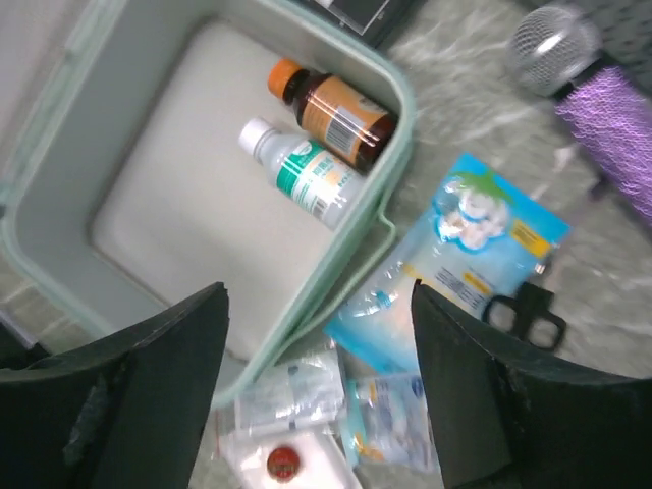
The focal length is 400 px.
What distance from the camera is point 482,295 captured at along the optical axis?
11.75 inches

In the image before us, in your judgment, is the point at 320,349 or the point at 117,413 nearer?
the point at 117,413

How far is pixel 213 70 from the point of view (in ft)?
1.114

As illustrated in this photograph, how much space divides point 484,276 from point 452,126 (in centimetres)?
11.6

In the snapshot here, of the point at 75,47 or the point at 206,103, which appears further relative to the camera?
the point at 206,103

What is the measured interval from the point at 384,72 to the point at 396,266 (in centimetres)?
13.9

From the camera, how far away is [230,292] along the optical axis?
342 millimetres

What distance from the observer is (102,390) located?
0.228 feet

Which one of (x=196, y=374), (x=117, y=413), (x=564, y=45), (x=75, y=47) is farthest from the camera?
(x=75, y=47)

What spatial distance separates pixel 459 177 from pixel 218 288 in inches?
8.45

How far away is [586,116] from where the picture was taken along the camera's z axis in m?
0.258

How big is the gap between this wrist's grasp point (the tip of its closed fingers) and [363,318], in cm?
17.4

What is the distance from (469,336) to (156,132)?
0.342 meters

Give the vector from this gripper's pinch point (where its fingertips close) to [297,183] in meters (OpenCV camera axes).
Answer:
(-0.019, -0.059, 0.129)

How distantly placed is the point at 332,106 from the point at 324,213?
0.073m

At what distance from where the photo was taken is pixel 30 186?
29.2cm

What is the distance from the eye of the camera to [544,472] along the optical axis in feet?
0.199

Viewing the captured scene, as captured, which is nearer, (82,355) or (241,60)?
(82,355)

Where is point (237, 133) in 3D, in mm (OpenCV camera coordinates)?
(-81, -92, 337)

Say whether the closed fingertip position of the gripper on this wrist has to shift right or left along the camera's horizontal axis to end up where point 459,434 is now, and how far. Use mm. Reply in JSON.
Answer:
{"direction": "right", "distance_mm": 35}

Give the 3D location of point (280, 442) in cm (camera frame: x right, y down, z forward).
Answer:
(-4.3, 16.1, 32.1)

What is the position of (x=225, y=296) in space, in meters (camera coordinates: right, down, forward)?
(-0.040, 0.020, 0.147)

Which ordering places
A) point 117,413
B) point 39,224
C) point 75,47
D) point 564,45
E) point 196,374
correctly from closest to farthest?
point 117,413 < point 196,374 < point 564,45 < point 75,47 < point 39,224

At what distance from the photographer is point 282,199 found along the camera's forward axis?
1.086 ft

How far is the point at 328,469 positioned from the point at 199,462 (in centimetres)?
12.4

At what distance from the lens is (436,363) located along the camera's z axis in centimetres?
11.4

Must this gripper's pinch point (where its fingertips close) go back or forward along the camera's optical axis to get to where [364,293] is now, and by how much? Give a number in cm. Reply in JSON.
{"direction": "forward", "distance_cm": 16.5}
